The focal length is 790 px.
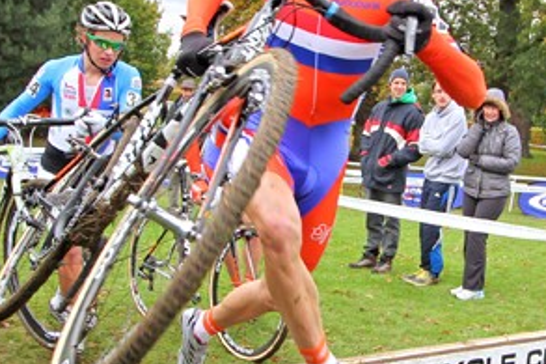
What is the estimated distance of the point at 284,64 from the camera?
2.90 meters

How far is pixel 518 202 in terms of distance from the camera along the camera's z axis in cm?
1813

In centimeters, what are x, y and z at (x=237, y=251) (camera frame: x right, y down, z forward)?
(-24, 50, 592)

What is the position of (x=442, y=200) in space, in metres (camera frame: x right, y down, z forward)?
(2.11, 0.23, 9.58)

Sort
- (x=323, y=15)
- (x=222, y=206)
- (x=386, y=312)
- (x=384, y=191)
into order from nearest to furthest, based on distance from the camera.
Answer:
(x=222, y=206) < (x=323, y=15) < (x=386, y=312) < (x=384, y=191)

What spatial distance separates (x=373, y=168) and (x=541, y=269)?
10.6 feet

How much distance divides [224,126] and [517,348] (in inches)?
86.9

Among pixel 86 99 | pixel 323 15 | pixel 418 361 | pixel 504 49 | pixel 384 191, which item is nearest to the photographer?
pixel 323 15

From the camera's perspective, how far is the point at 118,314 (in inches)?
214

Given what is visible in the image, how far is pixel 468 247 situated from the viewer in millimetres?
8557

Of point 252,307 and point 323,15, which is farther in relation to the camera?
point 252,307

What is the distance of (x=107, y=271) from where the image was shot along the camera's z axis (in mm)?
3183

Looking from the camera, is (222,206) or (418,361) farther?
(418,361)

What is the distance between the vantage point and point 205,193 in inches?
127

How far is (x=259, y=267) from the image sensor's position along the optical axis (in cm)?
600

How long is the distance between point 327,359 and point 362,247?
825 centimetres

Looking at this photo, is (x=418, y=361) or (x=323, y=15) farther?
(x=418, y=361)

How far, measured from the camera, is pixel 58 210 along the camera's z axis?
4635mm

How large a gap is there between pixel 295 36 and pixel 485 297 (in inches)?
239

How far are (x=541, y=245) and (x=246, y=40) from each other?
37.4 feet

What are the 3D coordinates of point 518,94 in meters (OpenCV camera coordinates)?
(8.17, -2.90, 25.22)

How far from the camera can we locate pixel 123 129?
4496 mm

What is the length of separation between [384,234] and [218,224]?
7575mm
